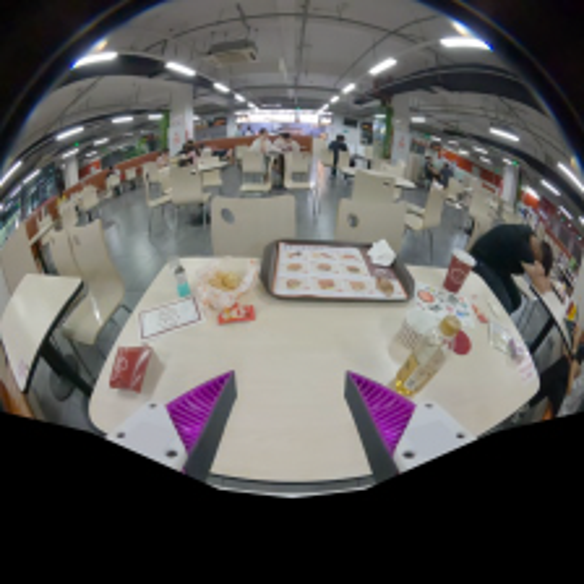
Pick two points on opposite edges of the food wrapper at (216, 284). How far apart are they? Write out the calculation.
Physical size ≈ 14.3 cm
Edge pixels: (196, 284), (254, 284)
Size in pixels = 254 - 196 = 58 px
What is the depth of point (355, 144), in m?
6.12
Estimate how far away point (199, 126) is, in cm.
524.3
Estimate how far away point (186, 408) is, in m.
0.09
